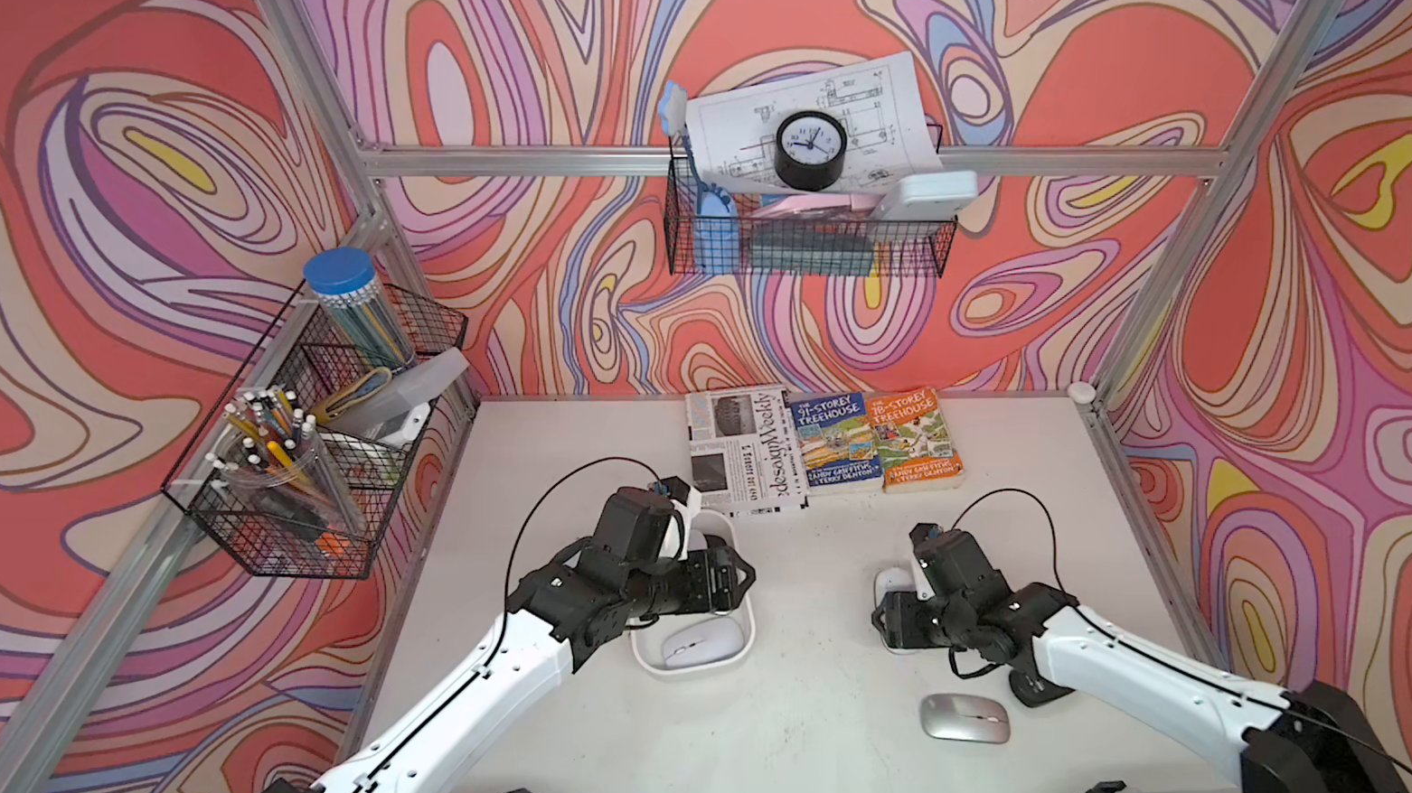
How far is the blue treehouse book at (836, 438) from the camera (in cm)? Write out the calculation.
Endpoints: (798, 446), (874, 431)
Physical span ≈ 13.4 cm
Apparent span = √((874 - 798)² + (446 - 431)²) = 77 px
Focal length ≈ 660 px
Distance = focal length × physical span / apparent span = 660 × 13.4 / 77 = 114.9 cm
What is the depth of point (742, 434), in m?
1.128
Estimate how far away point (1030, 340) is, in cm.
118.7
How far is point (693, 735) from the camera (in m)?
0.848
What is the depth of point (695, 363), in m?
1.209
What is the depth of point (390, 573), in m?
1.013
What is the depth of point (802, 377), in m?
1.237
